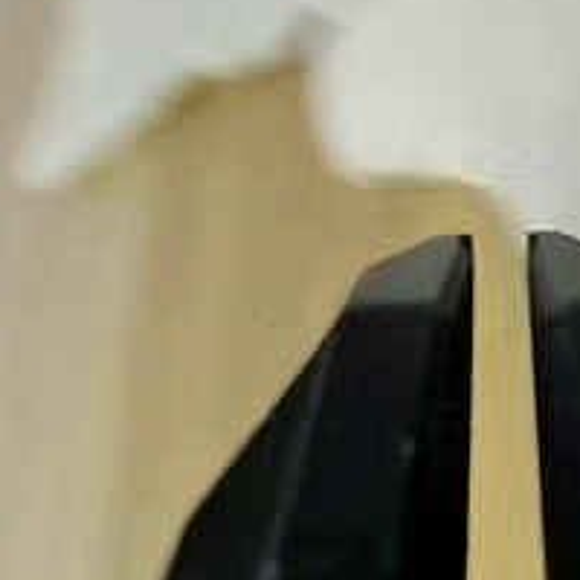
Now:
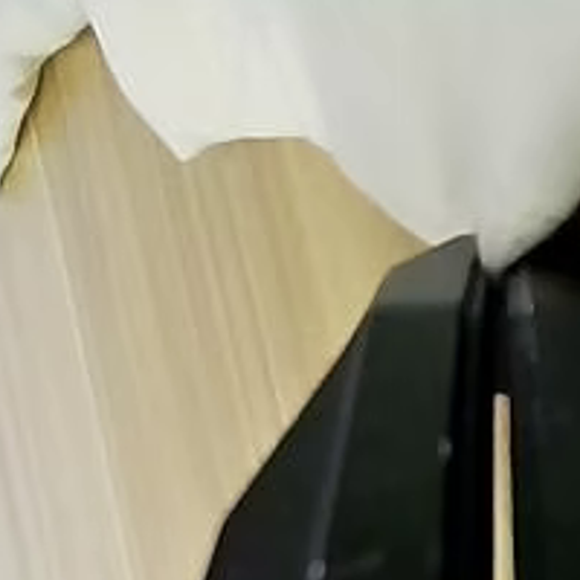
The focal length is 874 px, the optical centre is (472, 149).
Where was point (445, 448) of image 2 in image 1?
on the gripper
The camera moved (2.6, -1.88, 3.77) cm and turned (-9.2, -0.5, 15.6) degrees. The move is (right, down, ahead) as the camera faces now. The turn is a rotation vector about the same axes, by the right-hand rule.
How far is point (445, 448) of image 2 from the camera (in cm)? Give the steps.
In image 1: it moves with the camera, so can't triangulate
Estimated depth ~ 6.4 cm
